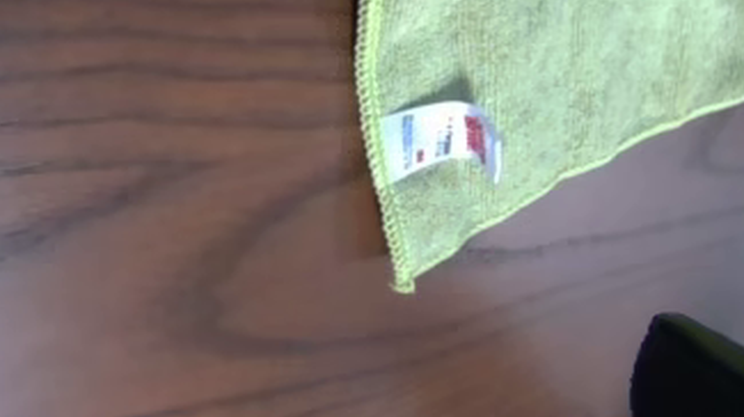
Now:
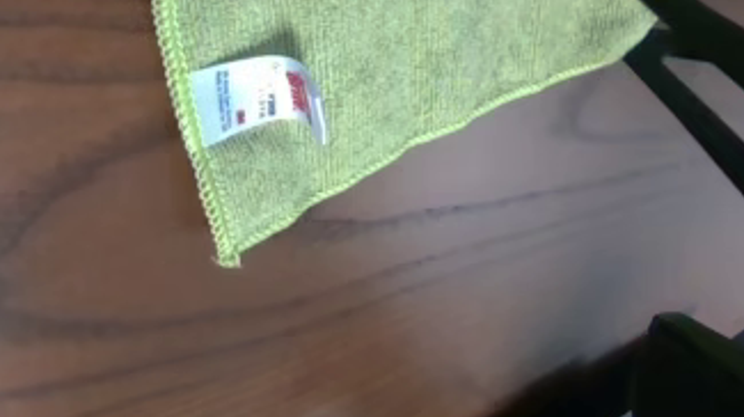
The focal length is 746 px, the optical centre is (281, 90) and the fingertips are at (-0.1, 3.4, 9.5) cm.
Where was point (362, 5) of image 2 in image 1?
[528, 52]
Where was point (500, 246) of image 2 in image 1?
[632, 274]
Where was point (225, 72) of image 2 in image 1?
[410, 116]
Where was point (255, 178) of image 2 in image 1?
[430, 211]
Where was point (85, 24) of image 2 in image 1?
[297, 76]
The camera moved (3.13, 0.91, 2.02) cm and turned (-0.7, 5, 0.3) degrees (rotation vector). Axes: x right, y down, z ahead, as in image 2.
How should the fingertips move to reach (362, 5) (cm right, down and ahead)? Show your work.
Same point in image 1: (528, 52)
Lens distortion: small
With the camera's turn undone = (528, 52) rotated by (0.7, -5, -0.3) degrees = (458, 43)
Disparity in x = 458 − 362 = 96 px
Pixels from centre = 458 − 281 = 177 px
Depth = (focal length × move right − pixels from centre × move ahead) / disparity = (746 × 3.13 − 177 × 2.02) / 96 = (2334.98 − 357.54) / 96 = 1977.44 / 96 = 20.6 cm
Right of the camera = (x − centre x) × depth / focal length = (362 − 281) × 20.6 / 746 = 2.2 cm
Down from the camera = (y − centre y) × depth / focal length = (5 − 90) × 20.6 / 746 = -2.3 cm
From the fingertips = (right, down, depth) − fingertips = (2.2, -2.3, 20.6) − (-0.1, 3.4, 9.5) = (2.3, -5.7, 11.1) cm
Would the fingertips close on that exact spot? no
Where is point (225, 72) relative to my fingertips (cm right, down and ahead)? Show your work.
Same point in image 1: (410, 116)
Lens distortion: small
With the camera's turn undone = (410, 116) rotated by (0.7, -5, -0.3) degrees = (344, 106)
Disparity in x = 344 − 225 = 119 px
Pixels from centre = 344 − 281 = 63 px
Depth = (focal length × move right − pixels from centre × move ahead) / disparity = (746 × 3.13 − 63 × 2.02) / 119 = (2334.98 − 127.26) / 119 = 2207.72 / 119 = 18.6 cm
Right of the camera = (x − centre x) × depth / focal length = (225 − 281) × 18.6 / 746 = -1.4 cm
Down from the camera = (y − centre y) × depth / focal length = (72 − 90) × 18.6 / 746 = -0.4 cm
From the fingertips = (right, down, depth) − fingertips = (-1.4, -0.4, 18.6) − (-0.1, 3.4, 9.5) = (-1.3, -3.8, 9.1) cm
Would the fingertips close on that exact spot? no
